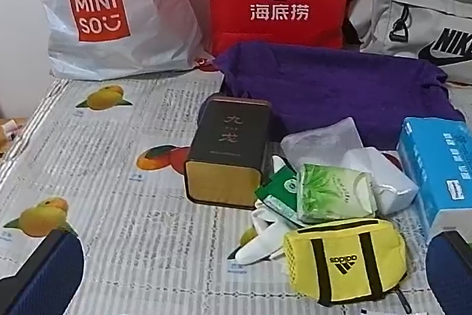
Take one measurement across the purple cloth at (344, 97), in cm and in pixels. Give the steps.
Physical size ≈ 33.9 cm
Edges: (224, 83), (455, 110)
Apparent size = √((455 − 224)² + (110 − 83)²) = 233 px
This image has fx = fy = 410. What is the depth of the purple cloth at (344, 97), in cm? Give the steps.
Depth = focal length × physical size ÷ apparent size = 410 × 33.9 ÷ 233 = 59.7 cm
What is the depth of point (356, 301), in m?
0.336
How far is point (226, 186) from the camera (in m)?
0.418
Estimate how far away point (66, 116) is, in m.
0.556
